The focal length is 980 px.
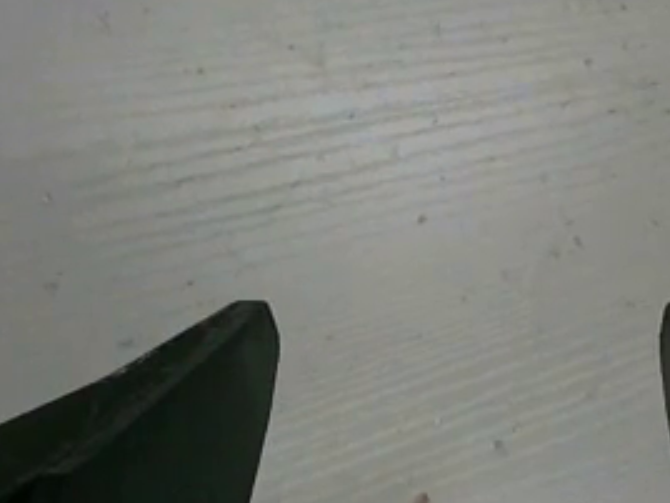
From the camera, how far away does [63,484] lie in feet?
0.28

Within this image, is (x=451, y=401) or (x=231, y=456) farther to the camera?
(x=451, y=401)

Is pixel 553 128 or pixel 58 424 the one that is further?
pixel 553 128

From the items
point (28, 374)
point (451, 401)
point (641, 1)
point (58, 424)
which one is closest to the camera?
point (58, 424)

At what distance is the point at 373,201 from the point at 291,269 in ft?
0.09

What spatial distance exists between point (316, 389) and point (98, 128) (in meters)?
0.08

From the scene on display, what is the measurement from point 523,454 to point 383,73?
10.3 cm

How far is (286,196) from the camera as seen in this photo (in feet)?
0.79

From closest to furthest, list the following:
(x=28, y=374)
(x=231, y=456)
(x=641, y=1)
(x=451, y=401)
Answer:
(x=231, y=456), (x=28, y=374), (x=451, y=401), (x=641, y=1)

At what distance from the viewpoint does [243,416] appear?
0.14 m

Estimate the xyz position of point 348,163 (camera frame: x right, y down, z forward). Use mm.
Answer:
(4, -22, 244)

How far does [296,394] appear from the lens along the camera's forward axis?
0.771ft

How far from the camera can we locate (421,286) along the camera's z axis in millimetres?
245

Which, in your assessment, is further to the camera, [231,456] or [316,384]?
[316,384]

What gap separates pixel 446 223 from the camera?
24.9 cm

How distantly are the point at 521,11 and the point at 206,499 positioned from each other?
18.0cm

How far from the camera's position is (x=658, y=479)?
254 mm

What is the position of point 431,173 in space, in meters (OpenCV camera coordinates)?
(0.025, -0.020, 0.249)

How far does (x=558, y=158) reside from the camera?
0.26 meters

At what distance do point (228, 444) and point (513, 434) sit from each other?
12.8 cm

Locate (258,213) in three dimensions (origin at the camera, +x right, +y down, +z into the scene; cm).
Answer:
(-1.7, -0.9, 23.8)

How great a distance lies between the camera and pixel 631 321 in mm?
258

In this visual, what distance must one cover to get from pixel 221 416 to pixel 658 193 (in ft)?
0.57
